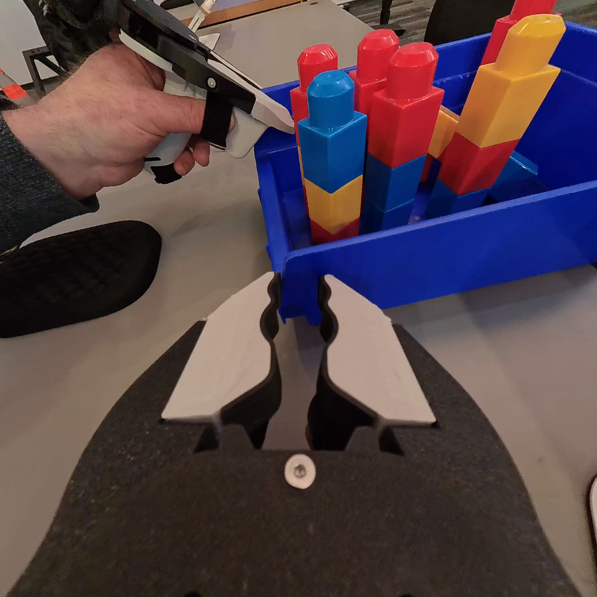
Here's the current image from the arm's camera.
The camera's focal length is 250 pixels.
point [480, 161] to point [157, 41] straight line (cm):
25.0
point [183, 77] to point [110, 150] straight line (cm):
8.0
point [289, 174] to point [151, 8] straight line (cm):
16.1
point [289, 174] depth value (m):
0.293
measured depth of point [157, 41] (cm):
17.9
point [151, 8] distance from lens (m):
0.180
